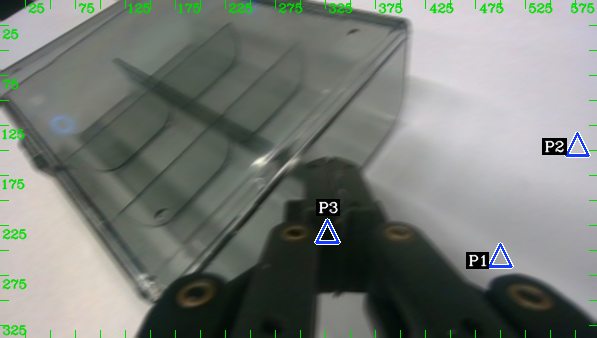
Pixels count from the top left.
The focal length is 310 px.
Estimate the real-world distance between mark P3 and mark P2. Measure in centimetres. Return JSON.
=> {"estimate_cm": 12.5}
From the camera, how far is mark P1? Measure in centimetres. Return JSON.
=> {"estimate_cm": 11.5}
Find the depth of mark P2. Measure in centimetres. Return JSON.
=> {"estimate_cm": 12.9}
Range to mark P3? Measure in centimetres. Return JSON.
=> {"estimate_cm": 7.9}
